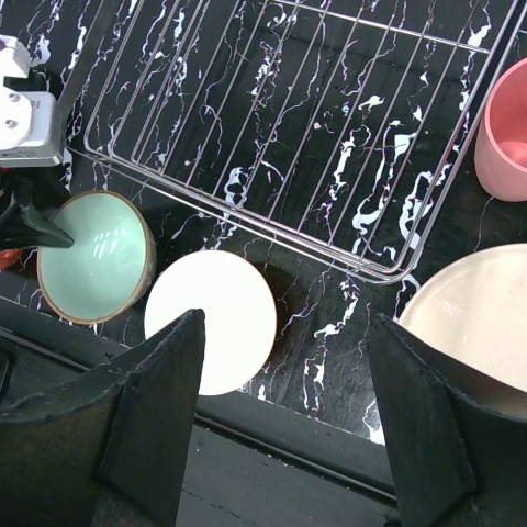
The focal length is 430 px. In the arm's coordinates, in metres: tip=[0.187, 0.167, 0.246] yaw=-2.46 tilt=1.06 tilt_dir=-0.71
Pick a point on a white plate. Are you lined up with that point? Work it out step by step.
White plate: at (215, 282)
Where the gripper would land if lowered straight down: (369, 330)
Gap right in the picture ≈ -0.121 m
Gap up in the picture ≈ 0.041 m
Picture right, in the arm's axes = (cos(yaw), sin(yaw)) = (cos(-2.46), sin(-2.46)) = (-0.777, -0.630)
Picture up, in the arm's axes = (-sin(yaw), cos(yaw)) = (0.630, -0.777)
Move = gap right * picture right + gap up * picture up = -0.121 * (-0.777, -0.630) + 0.041 * (0.630, -0.777) = (0.120, 0.044) m
New position = tip + move = (0.187, 0.167) + (0.120, 0.044) = (0.307, 0.211) m
Length of the move = sqrt(0.120^2 + 0.044^2) = 0.128 m
Lined up (within 0.02 m)? 0.128 >= 0.02, so no
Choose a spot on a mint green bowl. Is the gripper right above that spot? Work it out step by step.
Mint green bowl: at (91, 280)
Where the gripper would land if lowered straight down: (369, 330)
Gap right in the picture ≈ -0.255 m
Gap up in the picture ≈ 0.050 m
Picture right, in the arm's axes = (cos(yaw), sin(yaw)) = (cos(-2.46), sin(-2.46)) = (-0.777, -0.630)
Picture up, in the arm's axes = (-sin(yaw), cos(yaw)) = (0.630, -0.777)
Move = gap right * picture right + gap up * picture up = -0.255 * (-0.777, -0.630) + 0.050 * (0.630, -0.777) = (0.230, 0.122) m
New position = tip + move = (0.187, 0.167) + (0.230, 0.122) = (0.417, 0.289) m
Length of the move = sqrt(0.230^2 + 0.122^2) = 0.260 m
Lined up (within 0.02 m)? 0.260 >= 0.02, so no
